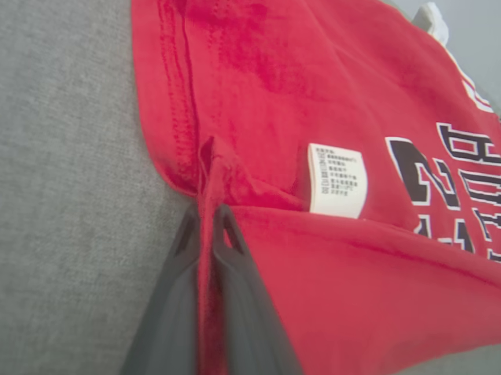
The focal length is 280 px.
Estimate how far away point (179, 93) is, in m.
0.113
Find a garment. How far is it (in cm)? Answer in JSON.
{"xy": [295, 81], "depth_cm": 13.4}
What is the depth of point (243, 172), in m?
0.111
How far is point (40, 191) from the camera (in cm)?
8.3
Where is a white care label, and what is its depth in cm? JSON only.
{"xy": [338, 176], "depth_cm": 12.4}
